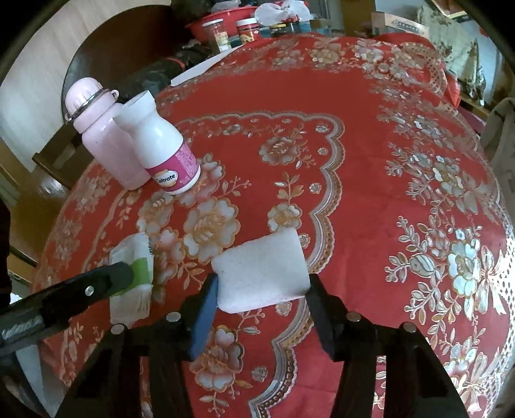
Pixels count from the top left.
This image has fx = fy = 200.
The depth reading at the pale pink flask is 0.189 metres.
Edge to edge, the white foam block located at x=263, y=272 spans 0.051 metres.
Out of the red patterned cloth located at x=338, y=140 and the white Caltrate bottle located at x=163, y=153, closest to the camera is the white Caltrate bottle.
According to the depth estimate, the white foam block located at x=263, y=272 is 0.108 metres from the camera.
